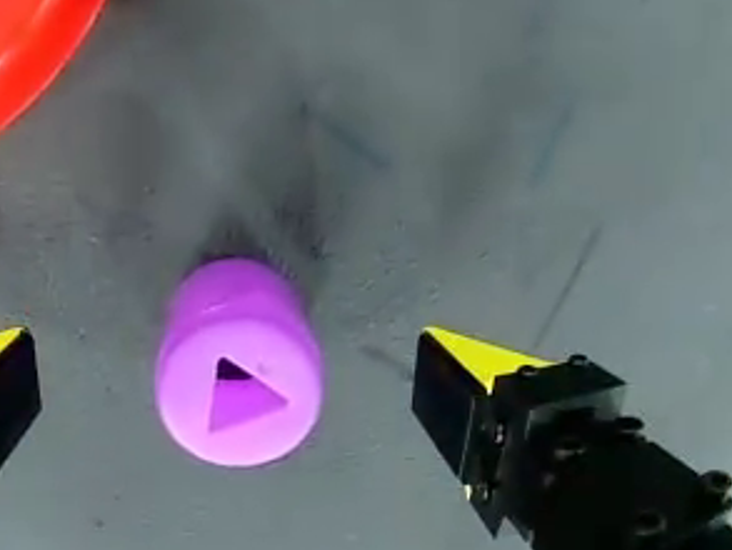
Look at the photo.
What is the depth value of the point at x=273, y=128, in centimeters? About 13.2 cm
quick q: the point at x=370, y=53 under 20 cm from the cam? Yes
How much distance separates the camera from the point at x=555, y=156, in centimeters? About 15.5 cm
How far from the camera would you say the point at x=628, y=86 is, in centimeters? About 15.9 cm
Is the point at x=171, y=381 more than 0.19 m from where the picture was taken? No
